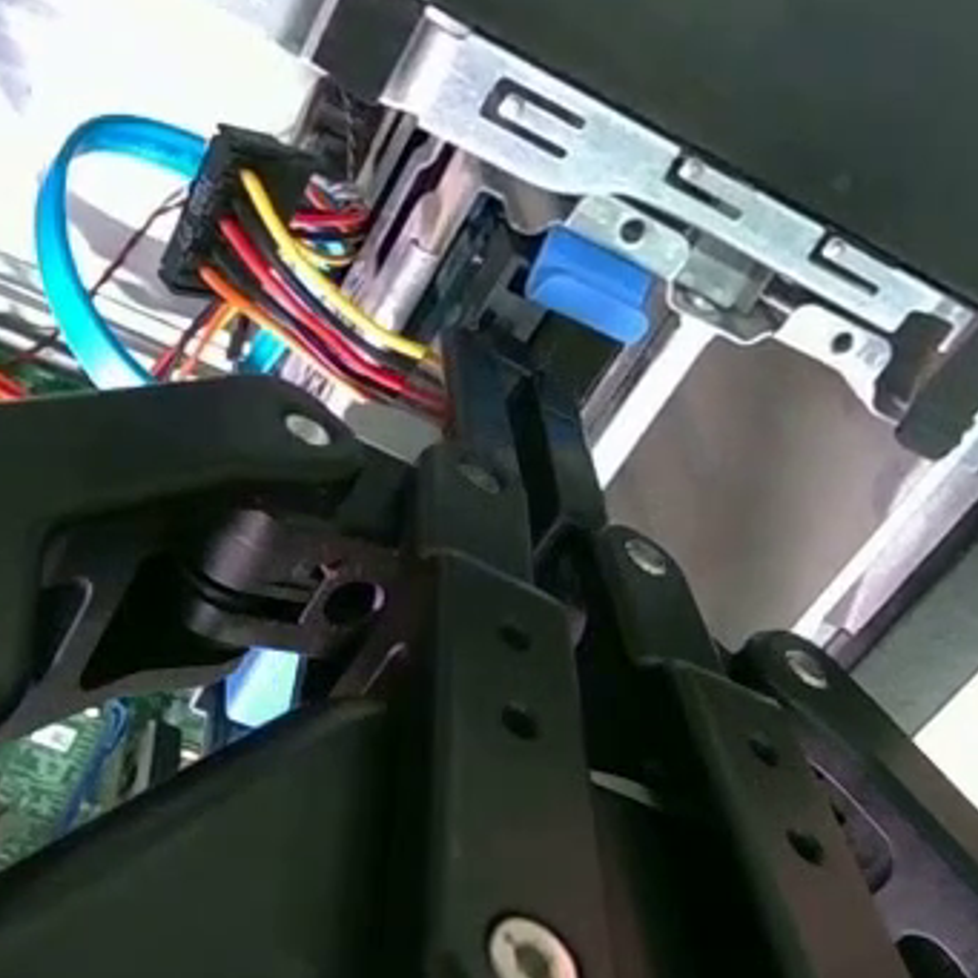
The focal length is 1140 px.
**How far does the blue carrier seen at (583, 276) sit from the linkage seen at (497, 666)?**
7.6 cm

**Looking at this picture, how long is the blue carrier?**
1.8 cm

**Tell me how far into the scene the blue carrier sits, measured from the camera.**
15.0 cm

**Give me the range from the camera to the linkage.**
8.9 cm

